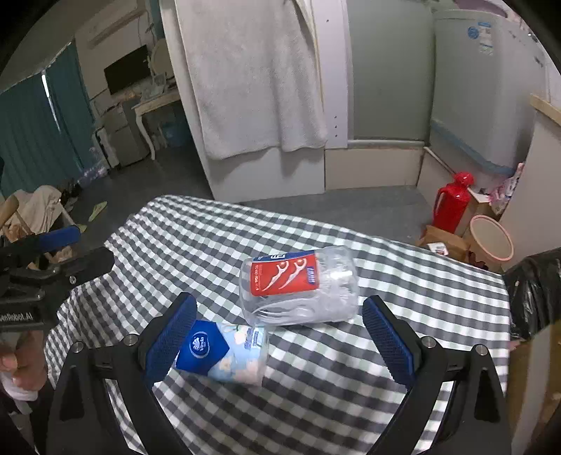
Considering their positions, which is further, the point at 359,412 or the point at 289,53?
the point at 289,53

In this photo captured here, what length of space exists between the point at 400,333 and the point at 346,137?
1.064 metres

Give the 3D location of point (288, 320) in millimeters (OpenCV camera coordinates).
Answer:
(6, 67, 162)

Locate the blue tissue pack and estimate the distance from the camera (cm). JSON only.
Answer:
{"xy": [224, 352], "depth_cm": 15.1}

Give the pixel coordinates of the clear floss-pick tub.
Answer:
(298, 285)

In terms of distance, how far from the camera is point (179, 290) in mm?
220

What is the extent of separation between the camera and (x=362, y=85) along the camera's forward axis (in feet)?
2.514

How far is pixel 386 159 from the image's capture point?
1024 mm

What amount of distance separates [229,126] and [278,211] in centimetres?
49.3

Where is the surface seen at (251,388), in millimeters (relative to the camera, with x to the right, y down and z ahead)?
(-23, 126, 145)

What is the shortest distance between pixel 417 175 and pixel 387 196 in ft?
0.877

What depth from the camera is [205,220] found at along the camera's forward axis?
29.7cm

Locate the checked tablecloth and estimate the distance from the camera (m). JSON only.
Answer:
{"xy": [403, 280], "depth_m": 0.184}

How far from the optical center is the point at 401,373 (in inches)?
2.43

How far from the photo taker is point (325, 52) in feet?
2.154

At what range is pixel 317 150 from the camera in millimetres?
977

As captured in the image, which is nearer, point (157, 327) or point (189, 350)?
point (157, 327)

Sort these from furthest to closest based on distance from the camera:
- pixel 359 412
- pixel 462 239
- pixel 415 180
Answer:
pixel 415 180, pixel 462 239, pixel 359 412

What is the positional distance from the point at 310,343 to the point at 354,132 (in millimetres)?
1043

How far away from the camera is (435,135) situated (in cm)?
80.1
